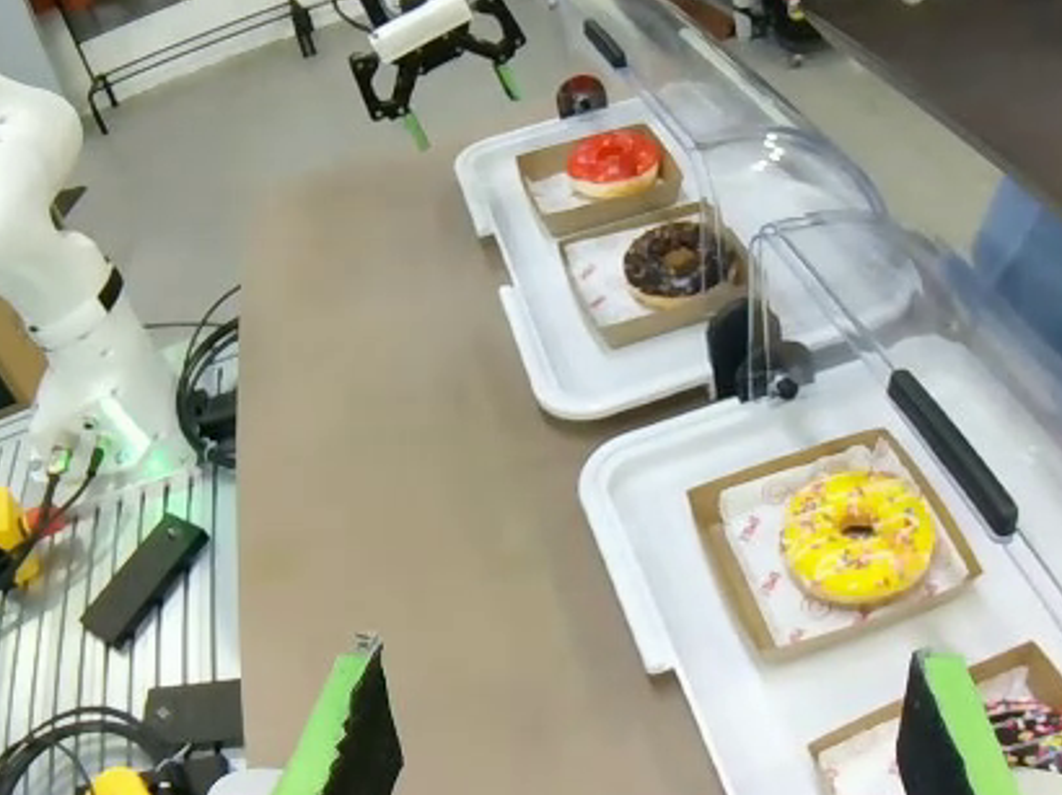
The chocolate donut at (682, 260) or the red donut at (612, 164), farther from camera? Answer: red donut
From this photo, how wide is the red donut at (612, 164) in millimetres? A rough figure will do. Leave out the unit. Answer: 91
To grasp the yellow donut at (861, 532), what opening width is needed in millimetres? A rough figure will do. Leave out the unit. Answer: 93
Range to the yellow donut at (861, 532) in millimetres? A rough figure will do. Leave out the unit. Answer: 552
